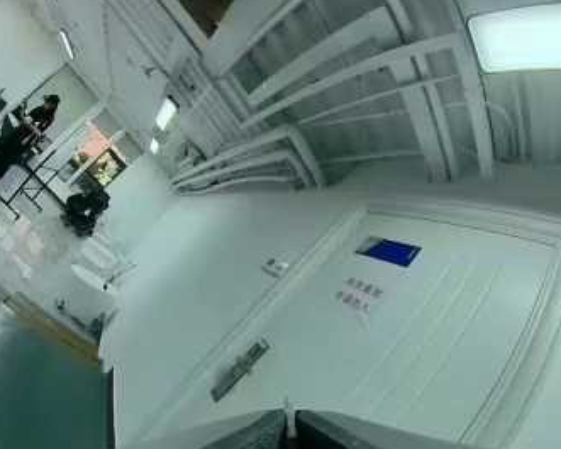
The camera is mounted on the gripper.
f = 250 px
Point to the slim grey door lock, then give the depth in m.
241,370, 0.96m
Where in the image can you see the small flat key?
I can't answer that: there isn't a small flat key in the photo.
